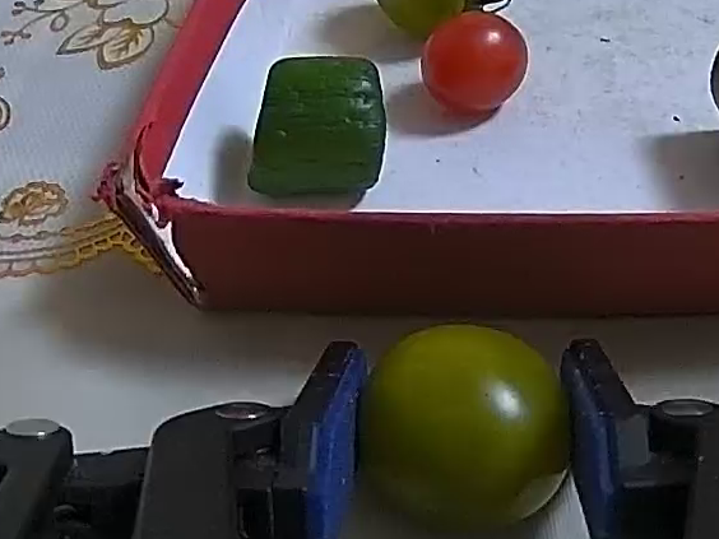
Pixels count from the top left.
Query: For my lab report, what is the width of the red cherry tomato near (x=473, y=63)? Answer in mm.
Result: 27 mm.
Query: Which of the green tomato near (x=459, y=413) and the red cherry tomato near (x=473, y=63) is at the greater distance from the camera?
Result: The red cherry tomato.
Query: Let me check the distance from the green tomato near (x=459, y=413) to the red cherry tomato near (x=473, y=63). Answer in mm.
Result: 118 mm.
